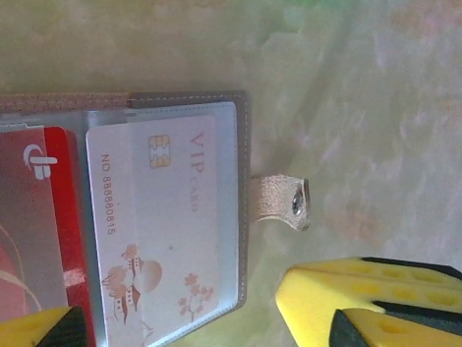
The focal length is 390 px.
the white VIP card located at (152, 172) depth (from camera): 13.8 centimeters
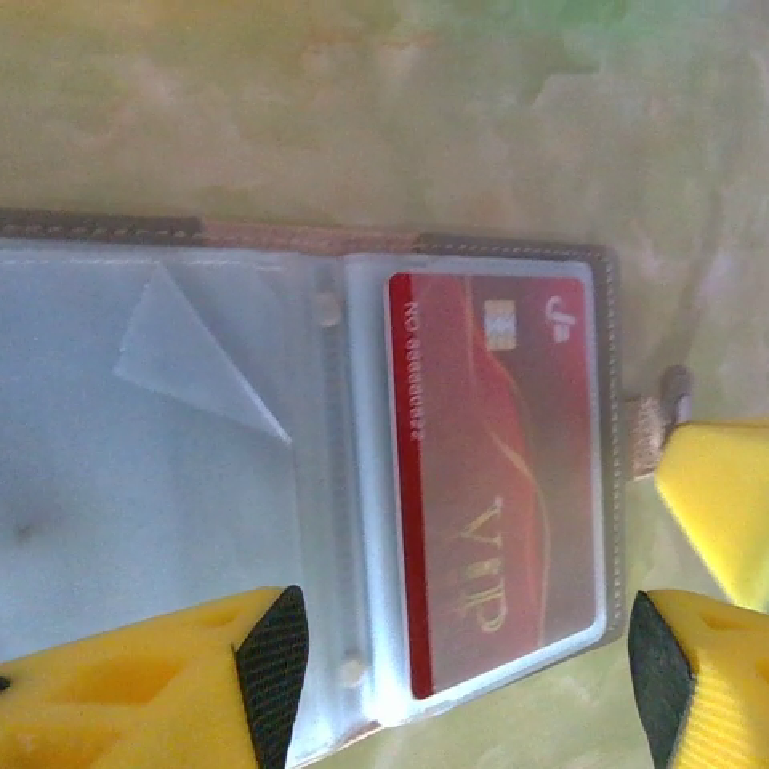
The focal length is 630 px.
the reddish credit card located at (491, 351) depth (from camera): 13.5 centimeters
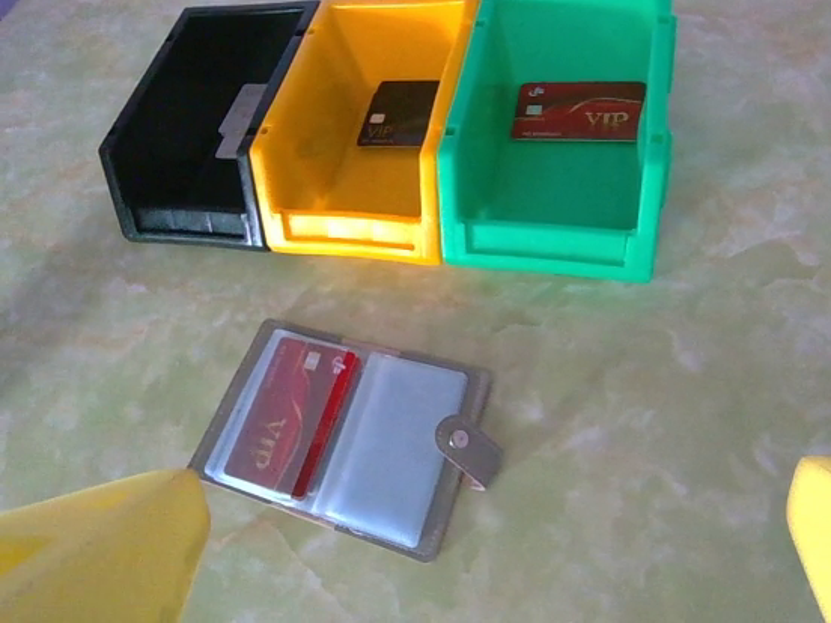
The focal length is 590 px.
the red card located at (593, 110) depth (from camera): 40.9 centimeters
